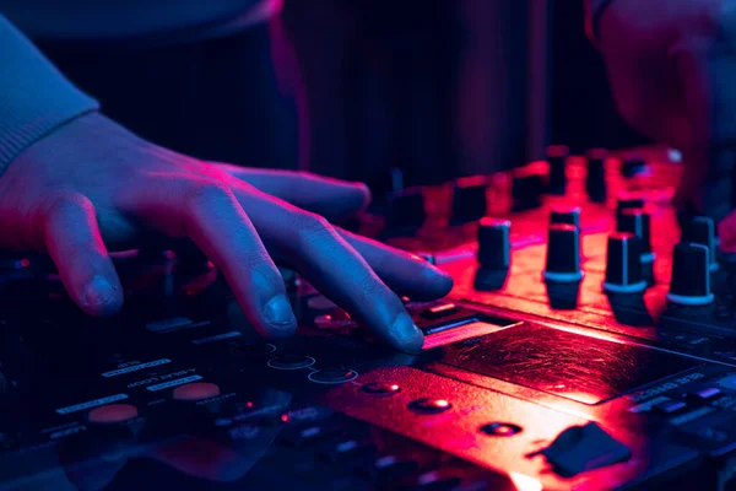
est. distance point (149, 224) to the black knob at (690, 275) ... 16.2 cm
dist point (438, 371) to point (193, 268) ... 14.8 cm
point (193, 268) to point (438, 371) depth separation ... 12.5 cm
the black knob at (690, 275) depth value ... 42.3 cm
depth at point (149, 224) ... 44.0 cm
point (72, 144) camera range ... 46.6 cm
